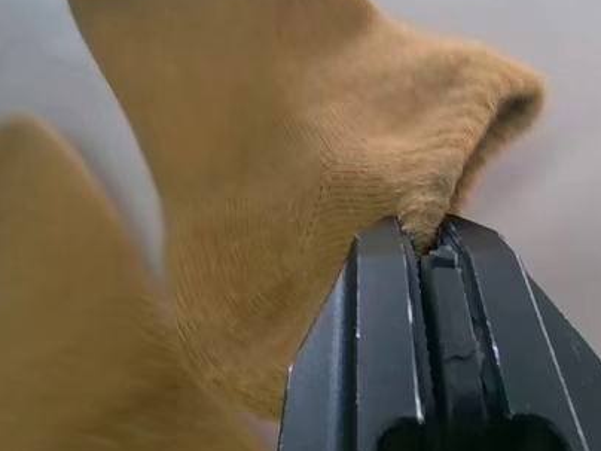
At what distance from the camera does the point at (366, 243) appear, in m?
around 0.079m
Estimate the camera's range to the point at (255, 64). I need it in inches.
around 5.9in
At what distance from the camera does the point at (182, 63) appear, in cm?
around 15.5cm
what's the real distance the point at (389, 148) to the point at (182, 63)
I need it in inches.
around 2.9in
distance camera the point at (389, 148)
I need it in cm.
around 10.6cm
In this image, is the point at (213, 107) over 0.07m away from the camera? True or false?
true
